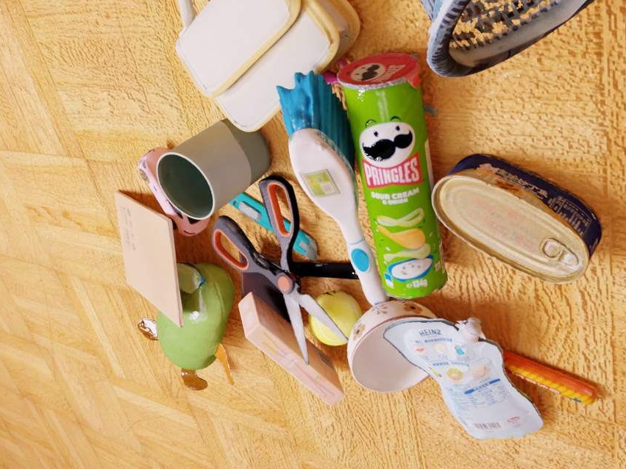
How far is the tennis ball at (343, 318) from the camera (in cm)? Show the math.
Endpoints: (346, 293), (319, 340)
Physical size ≈ 6.6 cm
Size in the image = √((346 − 319)² + (340 − 293)²) = 54 px
Focal length ≈ 670 px
Distance from the camera = focal length × physical size / size in the image = 670 × 6.6 / 54 = 81.9 cm
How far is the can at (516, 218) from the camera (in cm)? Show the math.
Endpoints: (440, 178), (591, 257)
Physical size ≈ 15.3 cm
Size in the image = √((591 − 440)² + (257 − 178)²) = 170 px
Distance from the camera = focal length × physical size / size in the image = 670 × 15.3 / 170 = 60.3 cm
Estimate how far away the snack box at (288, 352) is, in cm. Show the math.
Endpoints: (238, 305), (344, 395)
Physical size ≈ 17.5 cm
Size in the image = √((344 − 238)² + (395 − 305)²) = 139 px
Distance from the camera = focal length × physical size / size in the image = 670 × 17.5 / 139 = 84.4 cm
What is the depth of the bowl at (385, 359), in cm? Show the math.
Endpoints: (391, 300), (391, 392)
Physical size ≈ 10.3 cm
Size in the image = 392 − 300 = 92 px
Distance from the camera = focal length × physical size / size in the image = 670 × 10.3 / 92 = 75.0 cm
